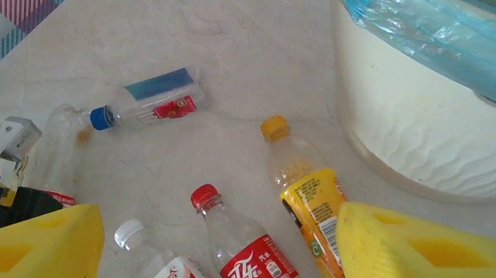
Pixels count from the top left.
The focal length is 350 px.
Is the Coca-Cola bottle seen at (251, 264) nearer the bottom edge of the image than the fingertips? yes
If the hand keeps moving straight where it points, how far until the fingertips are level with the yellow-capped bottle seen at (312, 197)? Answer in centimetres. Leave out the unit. 18.2
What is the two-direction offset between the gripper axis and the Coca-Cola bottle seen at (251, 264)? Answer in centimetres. right 3.3, down 20.8
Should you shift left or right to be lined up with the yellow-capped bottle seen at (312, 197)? right
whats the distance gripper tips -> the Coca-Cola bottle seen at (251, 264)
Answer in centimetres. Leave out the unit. 25.6
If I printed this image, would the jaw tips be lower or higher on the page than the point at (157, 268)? higher
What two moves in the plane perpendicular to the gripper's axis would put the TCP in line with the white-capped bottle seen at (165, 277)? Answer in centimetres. left 4.7, down 23.2
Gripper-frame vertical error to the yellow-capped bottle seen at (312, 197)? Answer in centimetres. down 16.3
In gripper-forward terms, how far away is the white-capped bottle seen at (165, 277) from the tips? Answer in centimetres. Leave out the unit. 14.8
